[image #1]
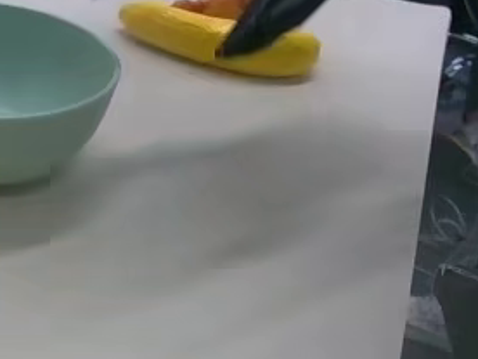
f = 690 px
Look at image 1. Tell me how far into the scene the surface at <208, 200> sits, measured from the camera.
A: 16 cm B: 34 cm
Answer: B
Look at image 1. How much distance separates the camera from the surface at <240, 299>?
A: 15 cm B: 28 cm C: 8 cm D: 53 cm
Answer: B
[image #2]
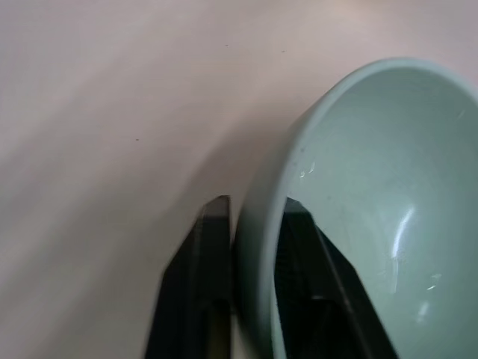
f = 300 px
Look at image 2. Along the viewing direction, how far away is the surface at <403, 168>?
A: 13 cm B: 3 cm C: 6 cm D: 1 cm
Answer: A
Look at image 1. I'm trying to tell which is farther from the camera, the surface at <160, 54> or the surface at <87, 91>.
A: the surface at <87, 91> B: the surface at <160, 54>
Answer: B
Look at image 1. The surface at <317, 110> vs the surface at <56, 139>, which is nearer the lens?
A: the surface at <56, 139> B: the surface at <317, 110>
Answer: A
